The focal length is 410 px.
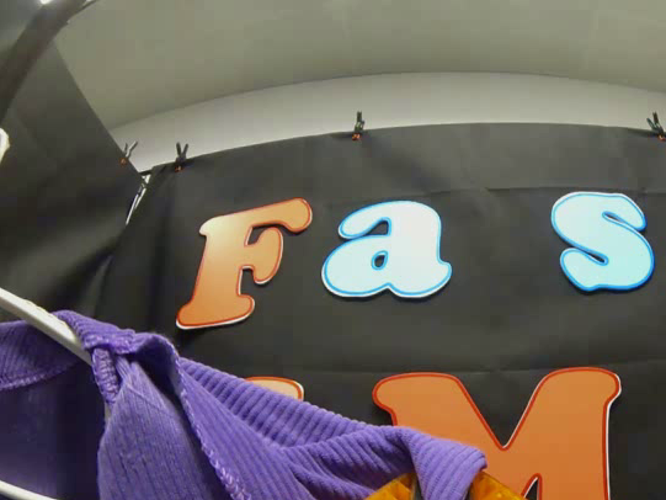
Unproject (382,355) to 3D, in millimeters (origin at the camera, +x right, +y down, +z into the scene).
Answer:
(65, 164, 523)

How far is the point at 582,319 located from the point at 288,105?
1.59 meters

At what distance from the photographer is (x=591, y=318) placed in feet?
1.44

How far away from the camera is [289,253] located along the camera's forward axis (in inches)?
28.24

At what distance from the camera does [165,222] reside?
93.4cm

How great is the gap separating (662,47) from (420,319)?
1925 millimetres

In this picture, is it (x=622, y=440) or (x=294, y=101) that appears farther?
(x=294, y=101)

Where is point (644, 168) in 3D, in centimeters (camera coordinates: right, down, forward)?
(56.0, -19.9, 55.5)

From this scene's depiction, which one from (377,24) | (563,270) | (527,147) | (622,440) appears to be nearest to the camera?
(622,440)

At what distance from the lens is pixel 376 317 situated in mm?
568

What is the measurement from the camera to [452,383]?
0.45 meters

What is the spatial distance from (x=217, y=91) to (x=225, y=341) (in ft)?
5.79

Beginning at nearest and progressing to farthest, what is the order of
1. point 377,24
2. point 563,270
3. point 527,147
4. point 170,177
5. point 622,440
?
point 622,440 → point 563,270 → point 527,147 → point 170,177 → point 377,24

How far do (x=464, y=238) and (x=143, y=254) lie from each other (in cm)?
73.0

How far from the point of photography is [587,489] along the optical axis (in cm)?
30.0

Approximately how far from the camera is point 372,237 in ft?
2.20

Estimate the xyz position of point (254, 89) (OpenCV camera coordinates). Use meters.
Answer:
(-0.455, -0.946, 1.896)

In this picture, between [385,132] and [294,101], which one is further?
[294,101]

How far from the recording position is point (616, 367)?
0.38 m

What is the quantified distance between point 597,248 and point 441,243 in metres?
0.25

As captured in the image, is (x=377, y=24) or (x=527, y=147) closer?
(x=527, y=147)

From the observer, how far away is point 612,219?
51.4cm

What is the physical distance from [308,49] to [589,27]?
128.2 centimetres
